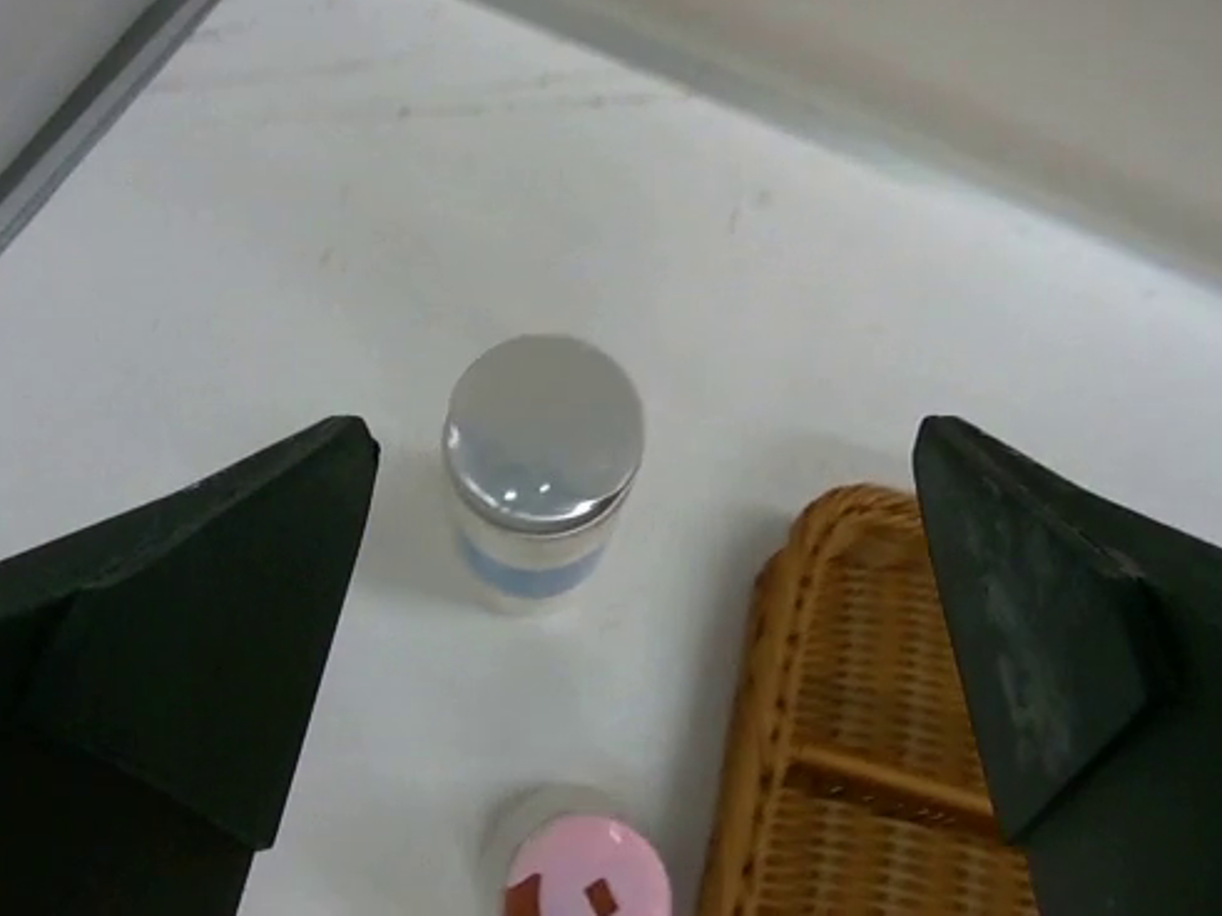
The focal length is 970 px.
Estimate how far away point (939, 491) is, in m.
0.14
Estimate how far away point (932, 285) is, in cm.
49.8
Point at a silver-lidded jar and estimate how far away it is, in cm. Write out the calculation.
Pixel: (543, 436)
Edges: (446, 474), (635, 474)
Apparent span = 635 − 446 = 189 px
Real span ≈ 5.3 cm
Distance from the camera = focal length × real span ÷ apparent span = 970 × 5.3 ÷ 189 = 27.2 cm
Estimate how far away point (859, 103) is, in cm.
53.9
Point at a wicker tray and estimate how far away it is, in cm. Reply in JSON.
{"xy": [852, 810], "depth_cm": 37.6}
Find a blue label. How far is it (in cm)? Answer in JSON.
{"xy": [521, 581], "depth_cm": 32.6}
